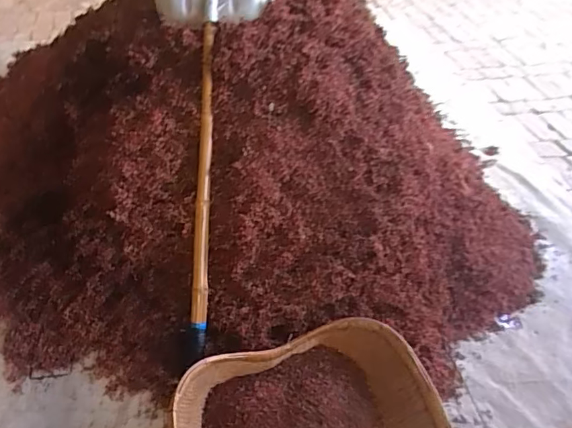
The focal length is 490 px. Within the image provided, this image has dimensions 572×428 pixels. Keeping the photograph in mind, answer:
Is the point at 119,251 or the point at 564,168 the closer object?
the point at 119,251

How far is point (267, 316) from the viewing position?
1347 millimetres

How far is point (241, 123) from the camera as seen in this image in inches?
51.93

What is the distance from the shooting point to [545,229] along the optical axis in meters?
1.86

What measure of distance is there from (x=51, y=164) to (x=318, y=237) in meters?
0.83

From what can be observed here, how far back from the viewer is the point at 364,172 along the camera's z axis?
4.621 feet

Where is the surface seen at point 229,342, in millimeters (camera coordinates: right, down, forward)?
(-156, 348, 1301)

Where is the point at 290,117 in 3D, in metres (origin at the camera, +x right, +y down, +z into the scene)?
(-0.001, -0.250, 1.333)

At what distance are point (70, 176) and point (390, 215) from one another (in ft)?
2.99

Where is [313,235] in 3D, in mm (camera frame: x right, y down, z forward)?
(66, 63, 1403)

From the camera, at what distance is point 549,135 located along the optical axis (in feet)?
7.49

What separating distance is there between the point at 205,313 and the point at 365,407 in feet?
1.55

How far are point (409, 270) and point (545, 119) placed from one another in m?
1.27

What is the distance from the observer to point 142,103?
1350 mm

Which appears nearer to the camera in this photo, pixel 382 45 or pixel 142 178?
pixel 142 178

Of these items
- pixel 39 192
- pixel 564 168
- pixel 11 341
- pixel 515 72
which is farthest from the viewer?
pixel 515 72

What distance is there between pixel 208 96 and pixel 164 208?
32.4 cm

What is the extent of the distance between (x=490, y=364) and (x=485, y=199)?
52.9cm

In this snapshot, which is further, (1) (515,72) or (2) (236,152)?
(1) (515,72)

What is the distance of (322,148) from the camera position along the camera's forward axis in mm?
1359

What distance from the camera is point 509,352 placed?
4.887 ft

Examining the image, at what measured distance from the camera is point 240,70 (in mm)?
1309

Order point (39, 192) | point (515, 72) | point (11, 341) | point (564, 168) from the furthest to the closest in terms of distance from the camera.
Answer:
point (515, 72)
point (564, 168)
point (39, 192)
point (11, 341)
